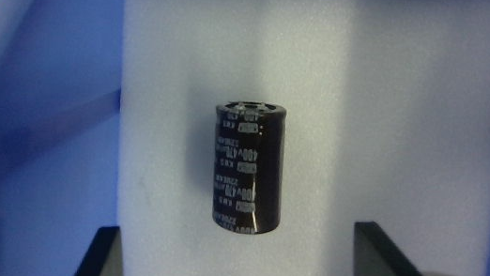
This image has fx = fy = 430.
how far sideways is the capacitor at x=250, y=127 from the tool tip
Right 0.007 metres
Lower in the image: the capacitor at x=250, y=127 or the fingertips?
The fingertips
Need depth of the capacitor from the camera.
0.175 metres
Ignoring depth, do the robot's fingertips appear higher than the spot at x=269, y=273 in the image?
Yes
